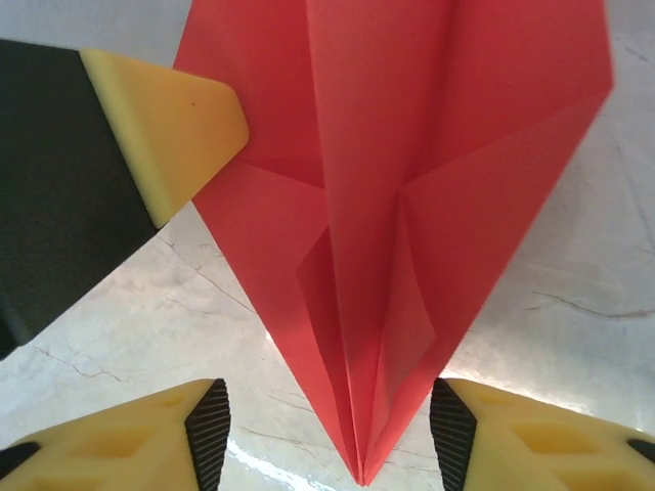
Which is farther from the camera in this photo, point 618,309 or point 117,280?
point 117,280

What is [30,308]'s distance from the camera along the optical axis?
7.3cm

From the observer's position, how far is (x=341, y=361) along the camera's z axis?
0.109m

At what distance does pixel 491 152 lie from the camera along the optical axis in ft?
0.263

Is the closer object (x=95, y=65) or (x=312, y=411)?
(x=95, y=65)

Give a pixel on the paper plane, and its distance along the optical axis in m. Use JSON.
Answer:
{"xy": [409, 205], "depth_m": 0.094}

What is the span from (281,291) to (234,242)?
1.8 cm

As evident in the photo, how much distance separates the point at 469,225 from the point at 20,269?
0.285ft

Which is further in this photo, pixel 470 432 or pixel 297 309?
pixel 297 309

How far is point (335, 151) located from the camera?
0.084 m

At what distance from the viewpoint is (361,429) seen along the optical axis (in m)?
0.117

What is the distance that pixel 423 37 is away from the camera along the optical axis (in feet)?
0.272

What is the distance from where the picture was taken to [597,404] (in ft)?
0.352

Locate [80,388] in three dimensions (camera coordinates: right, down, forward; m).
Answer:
(-0.122, 0.071, 0.201)

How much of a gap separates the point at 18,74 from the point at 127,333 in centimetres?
13.7

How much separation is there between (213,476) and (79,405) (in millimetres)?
162

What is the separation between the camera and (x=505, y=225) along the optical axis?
3.22 inches

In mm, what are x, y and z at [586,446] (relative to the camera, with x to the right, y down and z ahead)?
(41, 31, 61)
